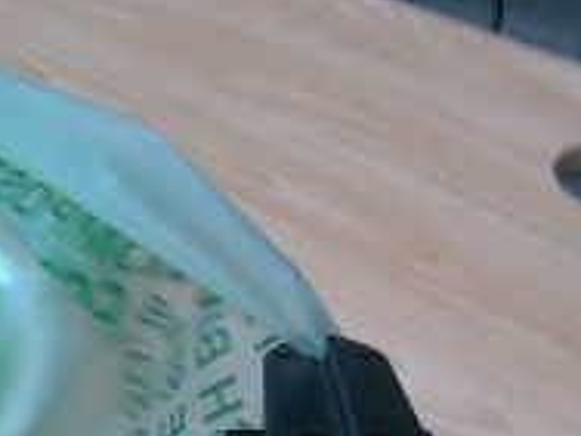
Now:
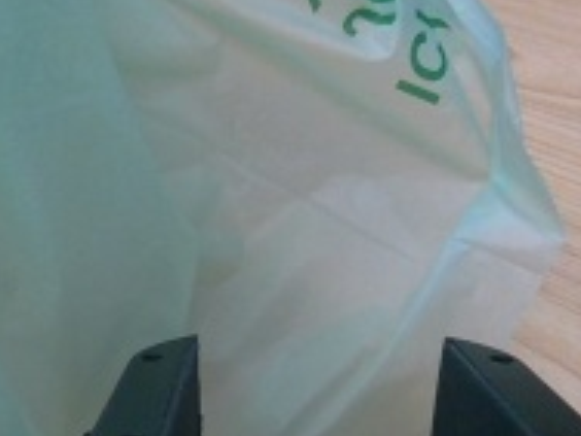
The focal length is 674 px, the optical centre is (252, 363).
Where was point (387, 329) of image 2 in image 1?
out of view
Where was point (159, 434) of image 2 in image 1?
on the gripper
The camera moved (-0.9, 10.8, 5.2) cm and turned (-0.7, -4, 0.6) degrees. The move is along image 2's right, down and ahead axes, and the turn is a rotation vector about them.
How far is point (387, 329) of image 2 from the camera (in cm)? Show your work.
Match in image 1: out of view, so can't triangulate
Depth ≈ 17.2 cm
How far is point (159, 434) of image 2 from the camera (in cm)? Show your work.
Match in image 1: it moves with the camera, so can't triangulate
Depth ≈ 7.7 cm
